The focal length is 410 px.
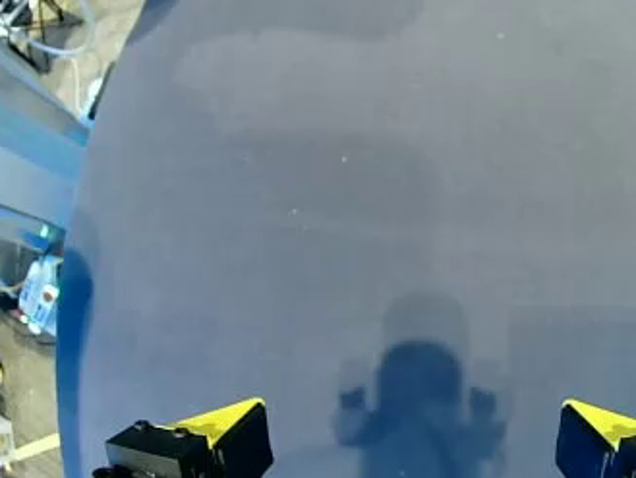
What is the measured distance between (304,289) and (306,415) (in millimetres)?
108

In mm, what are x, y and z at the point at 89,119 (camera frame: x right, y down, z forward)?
(-699, -351, 1043)

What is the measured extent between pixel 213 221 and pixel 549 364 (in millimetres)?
328

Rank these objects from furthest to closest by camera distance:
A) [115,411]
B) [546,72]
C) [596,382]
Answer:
[115,411]
[546,72]
[596,382]

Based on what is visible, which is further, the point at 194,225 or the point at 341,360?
the point at 194,225

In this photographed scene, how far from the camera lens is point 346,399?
0.320m

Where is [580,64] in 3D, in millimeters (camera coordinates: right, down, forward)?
(255, -185, 324)

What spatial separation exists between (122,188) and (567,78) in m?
0.486

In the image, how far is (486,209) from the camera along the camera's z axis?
12.63 inches

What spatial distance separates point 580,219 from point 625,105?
141 mm

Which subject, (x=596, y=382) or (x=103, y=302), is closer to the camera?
(x=596, y=382)

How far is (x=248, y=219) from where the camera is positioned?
0.375 m

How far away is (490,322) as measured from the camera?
30.2 centimetres

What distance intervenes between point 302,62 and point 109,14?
80.00 inches

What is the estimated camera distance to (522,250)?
306 mm

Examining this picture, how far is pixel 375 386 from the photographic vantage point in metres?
0.316

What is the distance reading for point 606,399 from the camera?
0.260 m

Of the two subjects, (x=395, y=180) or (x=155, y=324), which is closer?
(x=395, y=180)

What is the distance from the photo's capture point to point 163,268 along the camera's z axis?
0.391 m

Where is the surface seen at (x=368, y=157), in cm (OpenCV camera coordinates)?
(4.3, -7.3, 35.8)

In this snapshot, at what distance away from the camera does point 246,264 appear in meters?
0.367

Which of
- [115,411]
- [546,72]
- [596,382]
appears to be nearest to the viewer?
[596,382]

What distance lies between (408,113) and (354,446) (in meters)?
0.299
